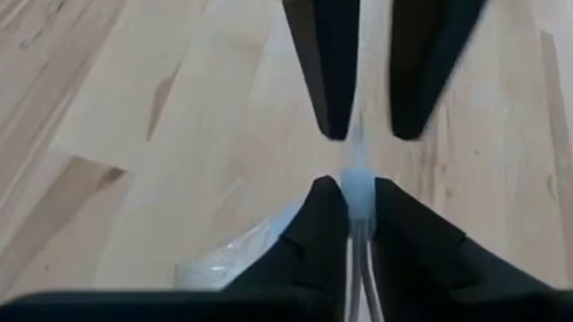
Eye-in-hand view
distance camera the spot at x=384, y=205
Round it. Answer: Approximately 9 centimetres.
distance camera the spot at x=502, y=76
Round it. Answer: Approximately 33 centimetres.
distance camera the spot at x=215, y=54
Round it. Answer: Approximately 27 centimetres.
